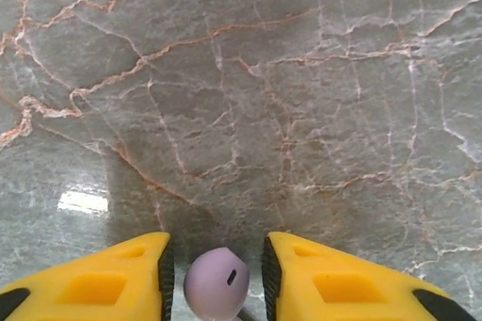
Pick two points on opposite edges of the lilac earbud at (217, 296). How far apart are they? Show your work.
Actual size ~ 1.5 cm
Opposite edges: (186, 302), (247, 292)
Size in pixels = sqrt((247 - 186)**2 + (302 - 292)**2) = 62 px
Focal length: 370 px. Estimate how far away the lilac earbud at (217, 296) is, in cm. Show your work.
Depth = focal length * actual size / size in pixels = 370 * 1.5 / 62 = 9.0 cm
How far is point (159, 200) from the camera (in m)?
0.090
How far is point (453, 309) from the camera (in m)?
0.058
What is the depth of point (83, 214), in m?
0.092
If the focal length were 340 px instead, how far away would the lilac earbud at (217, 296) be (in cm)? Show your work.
Depth = focal length * actual size / size in pixels = 340 * 1.5 / 62 = 8.2 cm
